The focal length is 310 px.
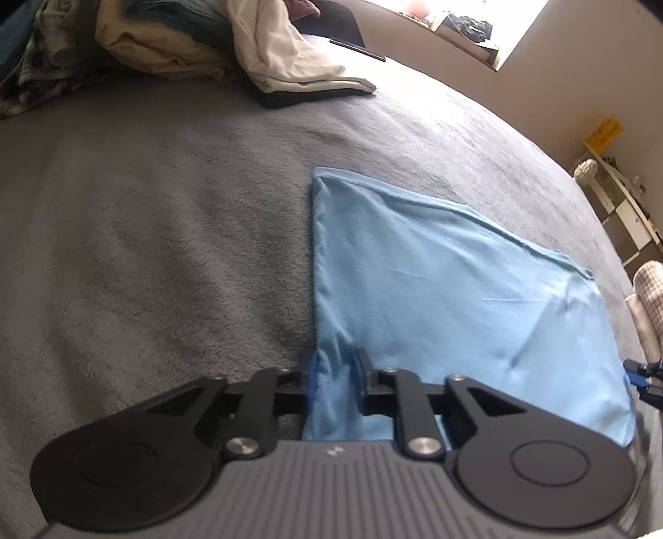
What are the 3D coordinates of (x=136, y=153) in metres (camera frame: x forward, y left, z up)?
(0.189, 0.151, 0.099)

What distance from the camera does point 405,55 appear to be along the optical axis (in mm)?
1185

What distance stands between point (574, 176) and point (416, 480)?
1.418 meters

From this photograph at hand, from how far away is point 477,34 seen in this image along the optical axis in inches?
45.03

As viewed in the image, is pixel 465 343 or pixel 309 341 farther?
pixel 465 343

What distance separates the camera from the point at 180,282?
0.499 ft

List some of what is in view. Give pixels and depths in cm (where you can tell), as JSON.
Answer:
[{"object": "grey blanket", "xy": [145, 248], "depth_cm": 15.4}, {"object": "shelf", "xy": [622, 207]}, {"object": "light blue cloth", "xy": [435, 290], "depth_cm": 21.1}]

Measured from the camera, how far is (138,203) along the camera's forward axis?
0.167 meters

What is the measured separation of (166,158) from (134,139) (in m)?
0.044

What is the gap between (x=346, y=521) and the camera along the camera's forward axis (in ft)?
0.134

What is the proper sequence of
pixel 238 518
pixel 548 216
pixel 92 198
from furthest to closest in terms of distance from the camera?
1. pixel 548 216
2. pixel 92 198
3. pixel 238 518

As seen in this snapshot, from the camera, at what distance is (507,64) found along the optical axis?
1.105 meters

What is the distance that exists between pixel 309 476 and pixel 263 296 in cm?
12.3

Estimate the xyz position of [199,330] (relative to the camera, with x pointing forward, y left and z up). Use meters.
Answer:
(0.142, 0.066, -0.024)

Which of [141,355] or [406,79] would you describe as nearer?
[141,355]

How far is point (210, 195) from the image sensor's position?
191 millimetres

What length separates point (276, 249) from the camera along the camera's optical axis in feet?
0.612

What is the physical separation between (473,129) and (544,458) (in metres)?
0.646
